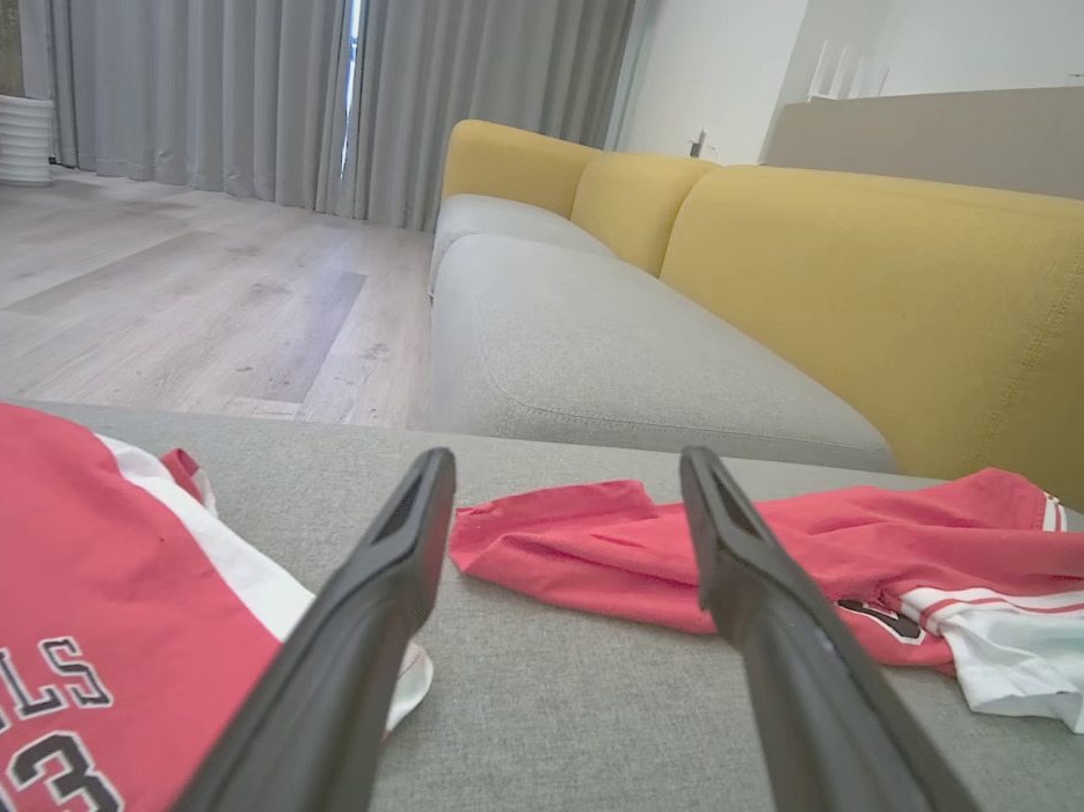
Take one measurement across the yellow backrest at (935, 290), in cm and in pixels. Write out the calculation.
Actual span ≈ 40.8 cm
Endpoints: (898, 460), (959, 187)
Span in pixels = sqrt((959 - 898)^2 + (460 - 187)^2) = 280 px
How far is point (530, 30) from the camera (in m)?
3.07
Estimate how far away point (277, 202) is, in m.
3.17
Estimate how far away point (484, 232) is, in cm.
153.5
